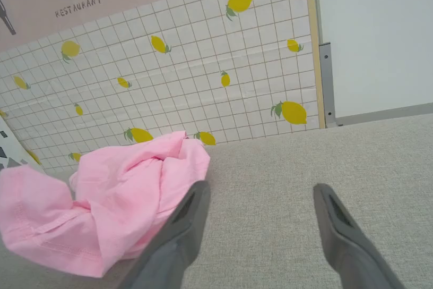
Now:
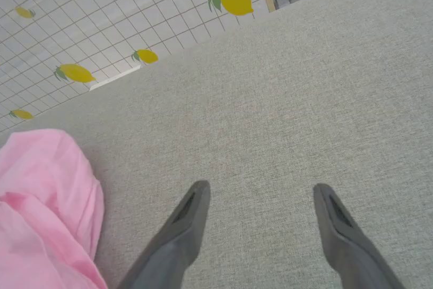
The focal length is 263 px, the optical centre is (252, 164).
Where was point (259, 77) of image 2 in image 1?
[337, 173]
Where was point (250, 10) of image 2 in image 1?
[303, 121]
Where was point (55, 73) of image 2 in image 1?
[125, 132]
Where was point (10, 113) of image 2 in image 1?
[69, 154]
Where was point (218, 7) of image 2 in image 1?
[278, 114]
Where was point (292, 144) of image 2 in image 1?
[373, 233]
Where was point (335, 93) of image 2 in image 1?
[410, 199]
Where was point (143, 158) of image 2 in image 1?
[225, 216]
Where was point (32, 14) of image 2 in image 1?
[129, 85]
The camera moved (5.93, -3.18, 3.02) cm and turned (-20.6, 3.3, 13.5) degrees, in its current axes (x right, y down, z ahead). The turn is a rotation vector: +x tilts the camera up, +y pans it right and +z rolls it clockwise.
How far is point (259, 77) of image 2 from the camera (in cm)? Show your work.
Match in image 1: (337, 173)
Lens distortion: small
Without the rotation = (337, 173) rotated by (20.6, -3.3, -13.5) degrees = (314, 57)
Shift in x = 314 - 259 = 55 px
Pixels from centre = 314 - 252 = 62 px
Depth = (focal length * move right - pixels from centre * move ahead) / shift = (263 * 5.93 - 62 * 3.02) / 55 = (1559.59 - 187.24) / 55 = 1372.35 / 55 = 25.0 cm
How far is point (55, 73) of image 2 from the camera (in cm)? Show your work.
Match in image 1: (125, 132)
Lens distortion: too large to triangulate
Estimated depth ~ 85.5 cm
